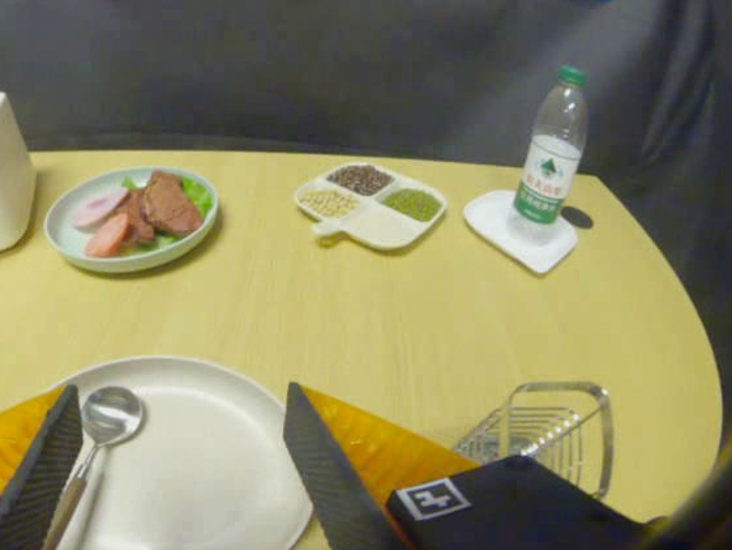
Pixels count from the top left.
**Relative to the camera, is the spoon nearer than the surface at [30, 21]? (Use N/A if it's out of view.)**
yep

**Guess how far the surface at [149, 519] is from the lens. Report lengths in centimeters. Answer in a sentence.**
The surface at [149, 519] is at a depth of 21.0 cm.

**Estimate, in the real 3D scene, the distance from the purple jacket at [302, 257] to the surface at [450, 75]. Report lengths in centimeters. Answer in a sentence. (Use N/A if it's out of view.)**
N/A

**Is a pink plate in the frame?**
nope

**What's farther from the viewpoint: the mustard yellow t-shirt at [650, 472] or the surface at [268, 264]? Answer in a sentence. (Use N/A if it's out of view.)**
N/A

